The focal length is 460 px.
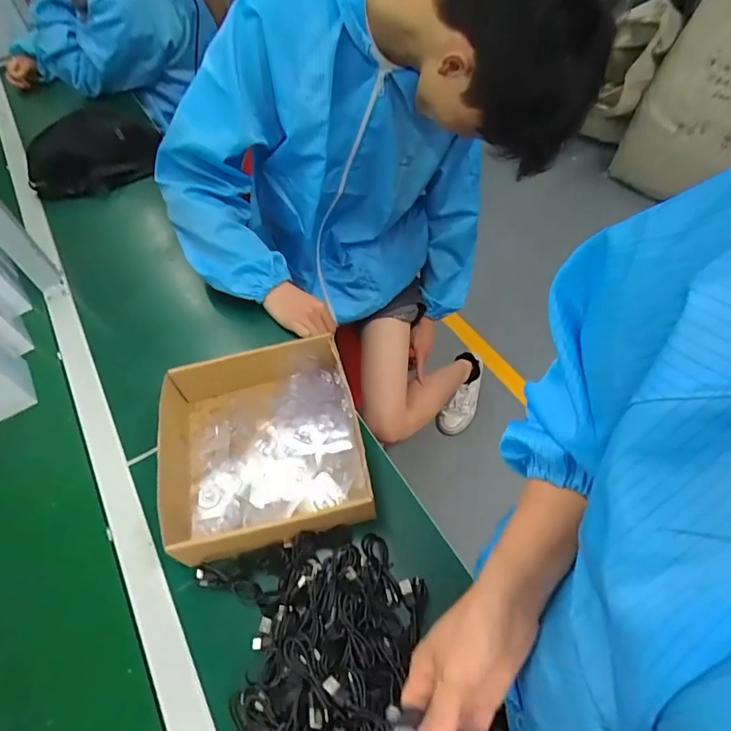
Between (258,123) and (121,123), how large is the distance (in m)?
0.458

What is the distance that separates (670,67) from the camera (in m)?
2.160

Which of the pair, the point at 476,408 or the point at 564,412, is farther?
the point at 476,408

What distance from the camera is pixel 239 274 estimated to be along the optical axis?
2.338 feet

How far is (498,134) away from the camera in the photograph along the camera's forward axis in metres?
0.639

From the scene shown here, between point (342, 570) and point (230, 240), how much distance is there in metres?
0.516

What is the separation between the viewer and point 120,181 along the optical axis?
38.68 inches

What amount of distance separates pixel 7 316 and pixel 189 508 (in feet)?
1.639

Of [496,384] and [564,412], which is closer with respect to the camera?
[564,412]

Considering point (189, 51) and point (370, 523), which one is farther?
point (189, 51)

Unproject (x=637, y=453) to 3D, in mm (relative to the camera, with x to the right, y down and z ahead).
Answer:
(107, 35, 182)

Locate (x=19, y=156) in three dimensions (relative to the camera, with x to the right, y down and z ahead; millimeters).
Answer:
(-797, -481, 1065)

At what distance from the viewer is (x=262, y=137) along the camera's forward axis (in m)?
0.703

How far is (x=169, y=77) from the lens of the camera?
3.811 ft

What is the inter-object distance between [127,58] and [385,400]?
100.8 centimetres

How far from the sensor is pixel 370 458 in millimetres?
580

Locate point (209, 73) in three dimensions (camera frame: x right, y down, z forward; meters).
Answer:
(-0.216, -0.405, 0.640)

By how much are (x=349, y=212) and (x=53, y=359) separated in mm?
564

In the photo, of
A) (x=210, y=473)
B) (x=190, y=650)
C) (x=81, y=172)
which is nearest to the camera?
(x=190, y=650)

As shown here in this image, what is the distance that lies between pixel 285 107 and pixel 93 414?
52.3 centimetres

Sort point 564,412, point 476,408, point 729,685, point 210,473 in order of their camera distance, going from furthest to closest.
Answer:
1. point 476,408
2. point 210,473
3. point 564,412
4. point 729,685

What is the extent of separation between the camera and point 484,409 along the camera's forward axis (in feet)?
4.974

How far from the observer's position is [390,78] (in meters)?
0.691
